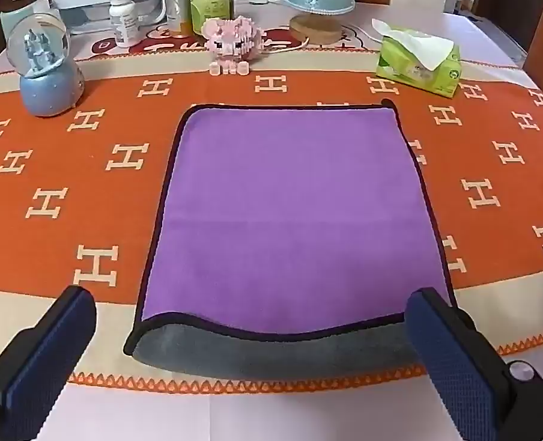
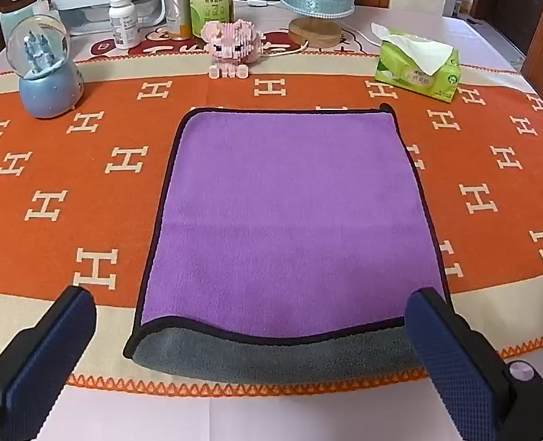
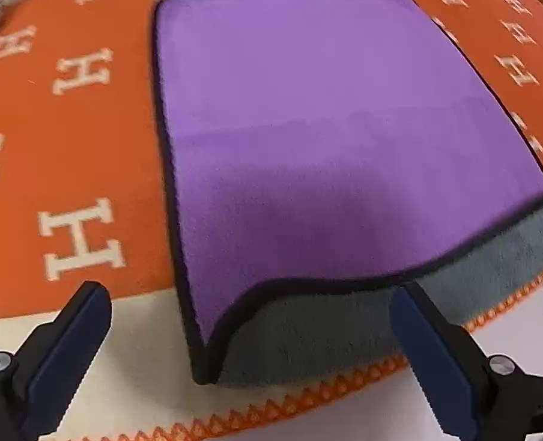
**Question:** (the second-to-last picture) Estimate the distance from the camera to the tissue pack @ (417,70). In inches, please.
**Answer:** 19.4 inches

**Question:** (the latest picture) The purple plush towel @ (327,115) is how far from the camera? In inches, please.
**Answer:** 9.6 inches

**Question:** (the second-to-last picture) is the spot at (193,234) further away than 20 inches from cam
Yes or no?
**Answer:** no

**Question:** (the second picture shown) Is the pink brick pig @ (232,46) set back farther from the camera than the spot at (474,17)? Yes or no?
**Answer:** no

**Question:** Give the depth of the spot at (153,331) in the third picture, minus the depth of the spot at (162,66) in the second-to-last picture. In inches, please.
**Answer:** -14.8 inches

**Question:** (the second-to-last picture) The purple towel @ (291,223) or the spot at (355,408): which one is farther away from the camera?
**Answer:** the purple towel @ (291,223)

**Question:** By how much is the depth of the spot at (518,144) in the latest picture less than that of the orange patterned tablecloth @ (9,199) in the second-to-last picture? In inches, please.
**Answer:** 4.6 inches

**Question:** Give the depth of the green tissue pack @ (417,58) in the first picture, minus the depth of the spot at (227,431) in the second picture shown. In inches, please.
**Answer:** 7.9 inches

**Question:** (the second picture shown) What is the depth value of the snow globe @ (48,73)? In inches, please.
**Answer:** 16.4 inches

